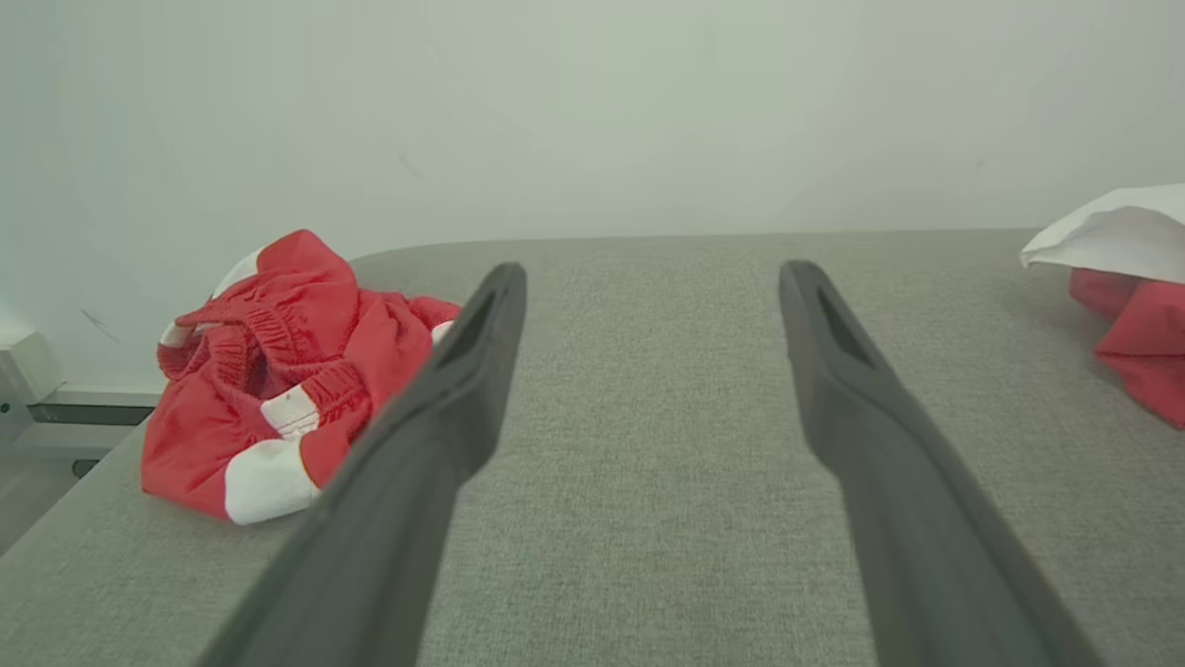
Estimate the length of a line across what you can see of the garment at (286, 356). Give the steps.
Physical span ≈ 15.4 cm
Endpoints: (171, 500), (353, 273)
Span in the image = √((353 - 171)² + (500 - 273)²) = 291 px
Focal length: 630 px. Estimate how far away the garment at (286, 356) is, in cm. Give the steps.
Depth = focal length · physical span / span in the image = 630 · 15.4 / 291 = 33.3 cm
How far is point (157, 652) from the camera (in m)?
0.22
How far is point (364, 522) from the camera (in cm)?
6.6
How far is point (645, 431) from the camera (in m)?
0.30
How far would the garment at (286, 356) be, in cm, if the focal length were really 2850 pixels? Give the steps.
Depth = focal length · physical span / span in the image = 2850 · 15.4 / 291 = 150.8 cm
